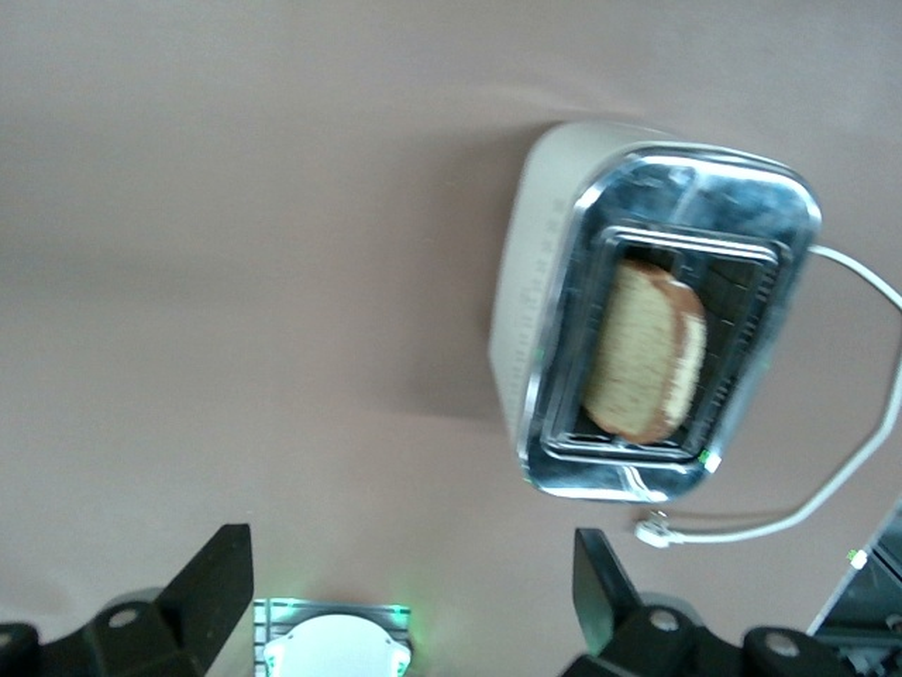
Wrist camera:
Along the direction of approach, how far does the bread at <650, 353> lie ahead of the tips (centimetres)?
15.4 centimetres.

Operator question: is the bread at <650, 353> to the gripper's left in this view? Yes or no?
No.

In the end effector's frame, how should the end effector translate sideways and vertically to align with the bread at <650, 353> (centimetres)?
12.5 centimetres to the right / 3.5 centimetres up.

